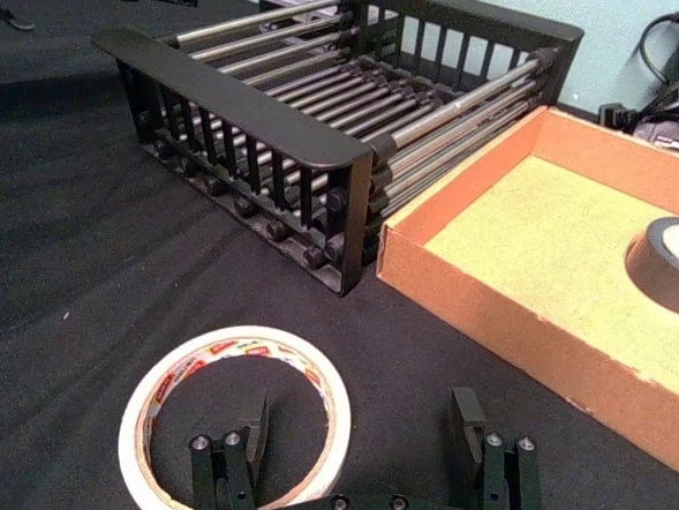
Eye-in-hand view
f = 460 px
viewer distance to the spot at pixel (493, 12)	35.5 cm.
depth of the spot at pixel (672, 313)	24.4 cm.
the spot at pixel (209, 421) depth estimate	19.3 cm.
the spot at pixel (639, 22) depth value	37.5 cm.
